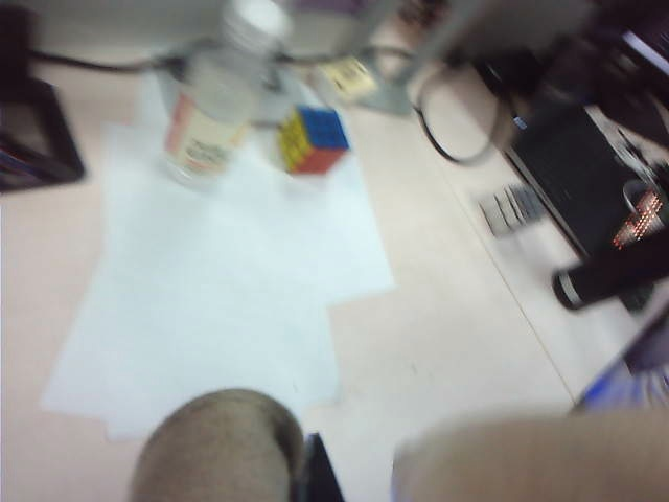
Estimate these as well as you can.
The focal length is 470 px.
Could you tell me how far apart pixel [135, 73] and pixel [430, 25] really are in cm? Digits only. 57.9
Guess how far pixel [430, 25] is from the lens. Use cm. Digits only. 87.8
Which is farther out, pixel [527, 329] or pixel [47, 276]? pixel [527, 329]
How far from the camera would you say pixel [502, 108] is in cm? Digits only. 89.8
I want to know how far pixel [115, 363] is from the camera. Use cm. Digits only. 38.2
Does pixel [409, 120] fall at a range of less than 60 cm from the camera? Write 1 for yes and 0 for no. 0
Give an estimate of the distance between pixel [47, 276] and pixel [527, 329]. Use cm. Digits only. 58.1
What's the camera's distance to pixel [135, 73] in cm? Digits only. 50.6
